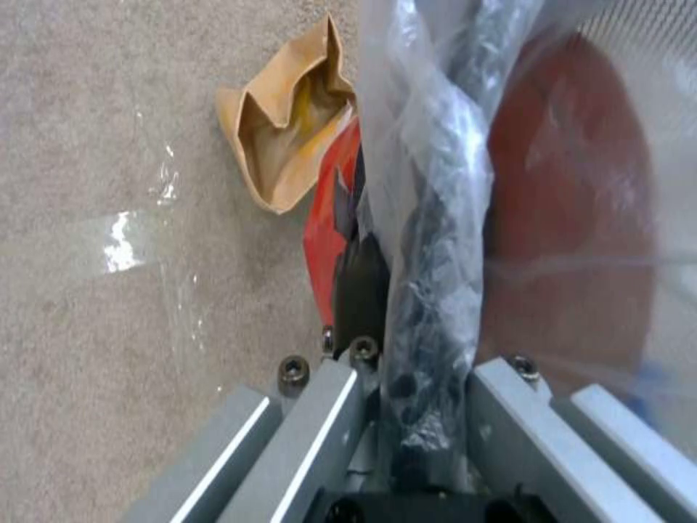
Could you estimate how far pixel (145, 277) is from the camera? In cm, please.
Somewhere near 34.9 cm.
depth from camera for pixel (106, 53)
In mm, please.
It's about 345 mm away.
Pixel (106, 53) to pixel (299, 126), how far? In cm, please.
It's about 19.4 cm.
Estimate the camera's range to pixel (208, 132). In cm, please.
Approximately 37.2 cm.
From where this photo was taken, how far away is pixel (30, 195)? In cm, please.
It's roughly 32.2 cm from the lens.
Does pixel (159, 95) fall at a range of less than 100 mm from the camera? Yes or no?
no
